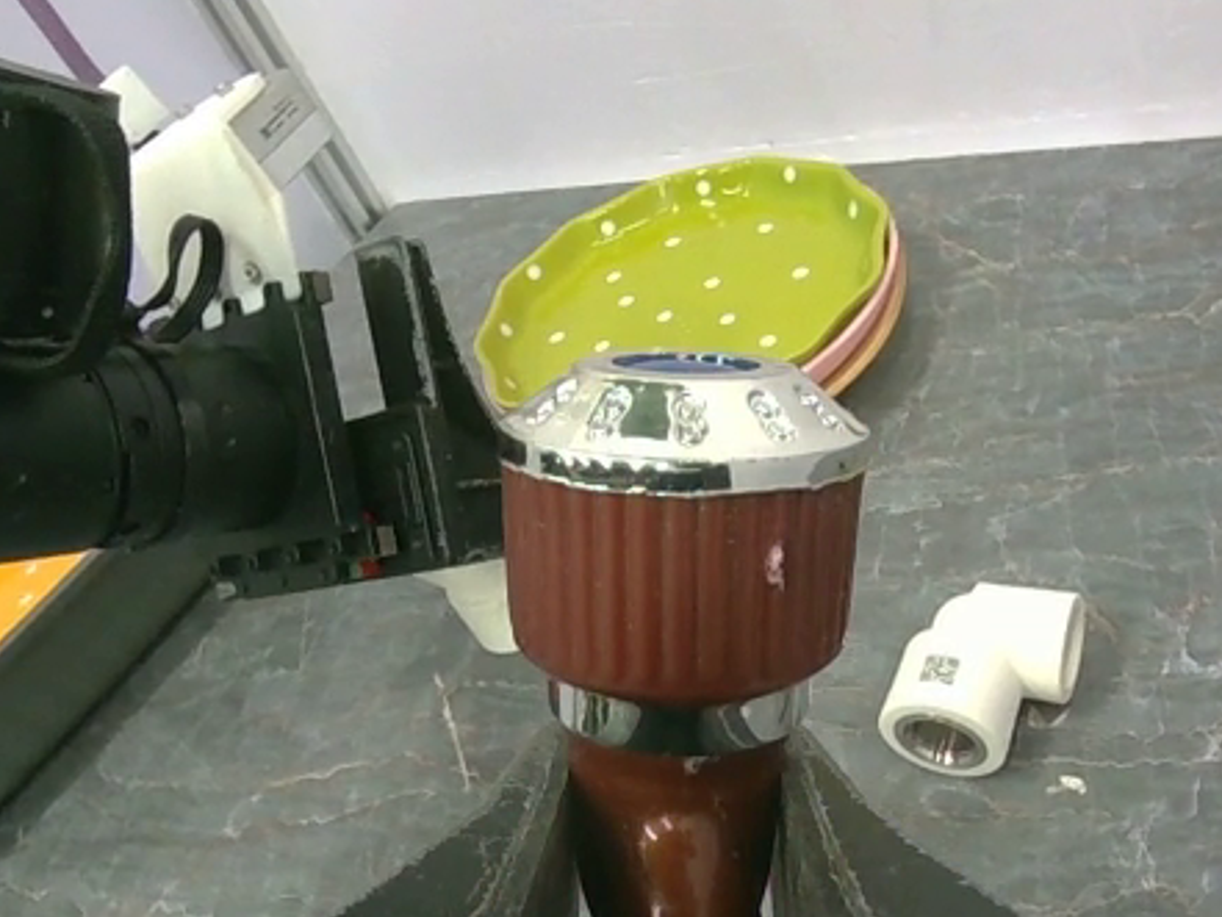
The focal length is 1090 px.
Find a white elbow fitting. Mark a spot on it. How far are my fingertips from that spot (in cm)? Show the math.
Where the fingertips would meet: pixel (682, 749), depth ≈ 14.9 cm
White elbow fitting: pixel (1007, 644), depth ≈ 31.3 cm
Ahead = object depth − fingertip depth = 31.3 − 14.9 = 16.4 cm
Right of the fingertips ≈ 9.2 cm
Down from the fingertips ≈ -0.7 cm
Distance = √(ahead² + right² + down²) = √(16.4² + 9.2² + (-0.7)²) = 18.8 cm
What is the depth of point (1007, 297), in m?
0.473
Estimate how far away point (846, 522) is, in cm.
10.9
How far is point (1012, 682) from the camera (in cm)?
31.3
